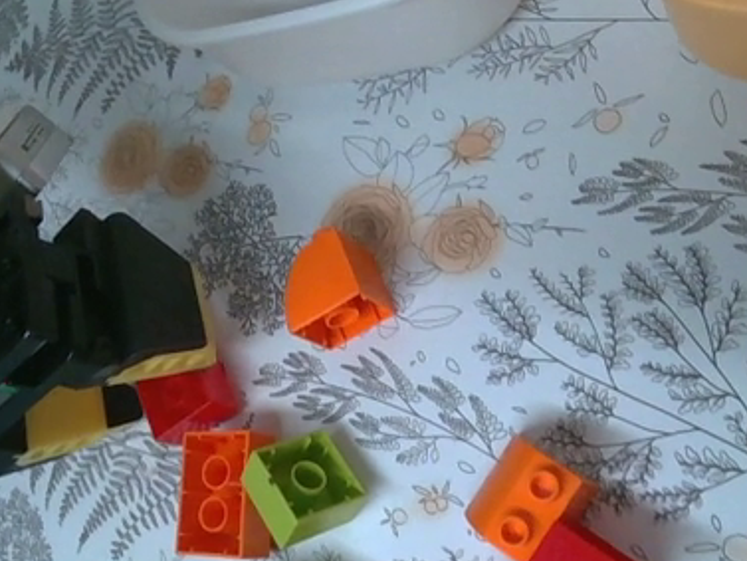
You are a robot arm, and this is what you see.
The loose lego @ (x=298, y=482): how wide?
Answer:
38 mm
